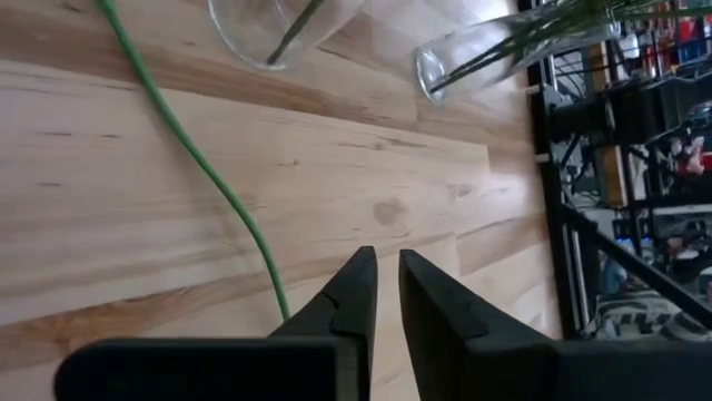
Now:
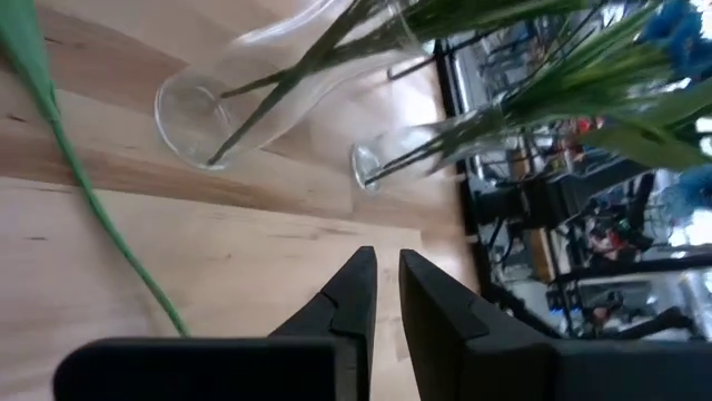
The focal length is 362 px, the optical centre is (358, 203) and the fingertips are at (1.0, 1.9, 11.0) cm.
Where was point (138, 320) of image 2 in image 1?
[213, 221]
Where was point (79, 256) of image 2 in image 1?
[151, 156]
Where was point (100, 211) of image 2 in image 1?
[166, 109]
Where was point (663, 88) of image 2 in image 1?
out of view
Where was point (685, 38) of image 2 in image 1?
out of view
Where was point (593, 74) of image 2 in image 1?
out of view
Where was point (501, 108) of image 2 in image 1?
out of view
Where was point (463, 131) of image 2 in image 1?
[548, 24]
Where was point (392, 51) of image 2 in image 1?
out of view
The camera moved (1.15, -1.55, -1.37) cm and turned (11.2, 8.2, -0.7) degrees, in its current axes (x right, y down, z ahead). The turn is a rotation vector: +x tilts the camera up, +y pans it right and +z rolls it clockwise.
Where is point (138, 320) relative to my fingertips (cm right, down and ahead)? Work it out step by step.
In image 1: (213, 221)
Lens distortion: small
With the camera's turn undone = (213, 221) rotated by (-11.2, -8.2, 0.7) degrees = (142, 295)
Shift in y = 295 - 320 = -25 px
Pixels from centre = 295 - 203 = 92 px
Depth = (focal length · move down - pixels from centre · move ahead) / shift = (362 · (-1.55) - 92 · (-1.37)) / (-25) = (-561.1 - (-126.04)) / (-25) = -435.06 / (-25) = 17.4 cm
Right of the camera = (x - centre x) · depth / focal length = (138 - 358) · 17.4 / 362 = -10.6 cm
Down from the camera = (y - centre y) · depth / focal length = (320 - 203) · 17.4 / 362 = 5.6 cm
From the fingertips = (right, down, depth) - fingertips = (-10.6, 5.6, 17.4) - (1.0, 1.9, 11.0) = (-11.6, 3.7, 6.4) cm
Between the fingers? no
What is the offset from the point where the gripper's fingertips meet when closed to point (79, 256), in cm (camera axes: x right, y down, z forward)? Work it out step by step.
In image 1: (151, 156)
Lens distortion: small
With the camera's turn undone = (151, 156) rotated by (-11.2, -8.2, 0.7) degrees = (78, 223)
Shift in y = 223 - 256 = -33 px
Pixels from centre = 223 - 203 = 20 px
Depth = (focal length · move down - pixels from centre · move ahead) / shift = (362 · (-1.55) - 20 · (-1.37)) / (-33) = (-561.1 - (-27.4)) / (-33) = -533.7 / (-33) = 16.2 cm
Right of the camera ≈ -12.7 cm
Down from the camera ≈ 2.4 cm
From the fingertips = (right, down, depth) - fingertips = (-12.7, 2.4, 16.2) - (1.0, 1.9, 11.0) = (-13.7, 0.5, 5.2) cm
Between the fingers? no
